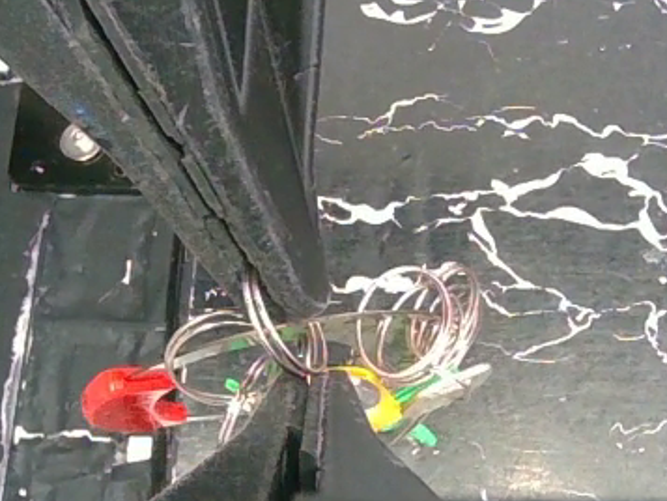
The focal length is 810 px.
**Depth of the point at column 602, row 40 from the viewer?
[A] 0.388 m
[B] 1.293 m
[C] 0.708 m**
[A] 0.388 m

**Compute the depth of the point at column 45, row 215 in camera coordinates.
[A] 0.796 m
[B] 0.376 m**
[B] 0.376 m

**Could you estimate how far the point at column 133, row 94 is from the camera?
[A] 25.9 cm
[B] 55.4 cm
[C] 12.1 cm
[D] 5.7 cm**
[C] 12.1 cm

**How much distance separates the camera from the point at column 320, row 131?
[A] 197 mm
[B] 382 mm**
[B] 382 mm

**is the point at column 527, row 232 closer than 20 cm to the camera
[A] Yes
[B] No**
[B] No

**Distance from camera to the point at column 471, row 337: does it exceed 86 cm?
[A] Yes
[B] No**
[B] No

